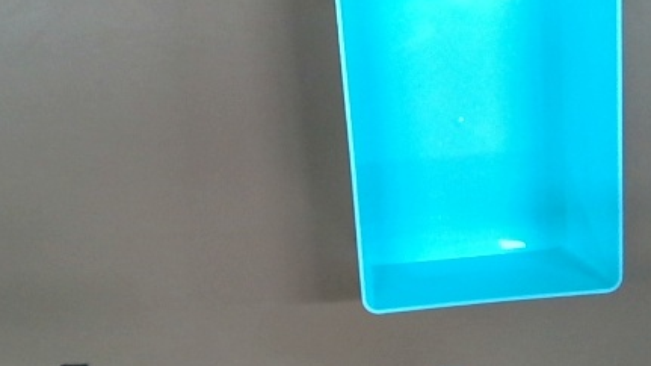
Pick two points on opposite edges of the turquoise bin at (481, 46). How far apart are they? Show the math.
True size ≈ 25.1 cm
Opposite edges: (347, 133), (621, 109)
Apparent size = √((621 - 347)² + (133 - 109)²) = 275 px
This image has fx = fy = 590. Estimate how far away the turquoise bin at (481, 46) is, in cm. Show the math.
Distance = focal length × true size / apparent size = 590 × 25.1 / 275 = 53.9 cm
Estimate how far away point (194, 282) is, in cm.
64.3
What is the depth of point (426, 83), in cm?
59.5
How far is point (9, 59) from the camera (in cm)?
60.6
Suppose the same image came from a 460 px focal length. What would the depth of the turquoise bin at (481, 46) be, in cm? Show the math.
Distance = focal length × true size / apparent size = 460 × 25.1 / 275 = 42.0 cm
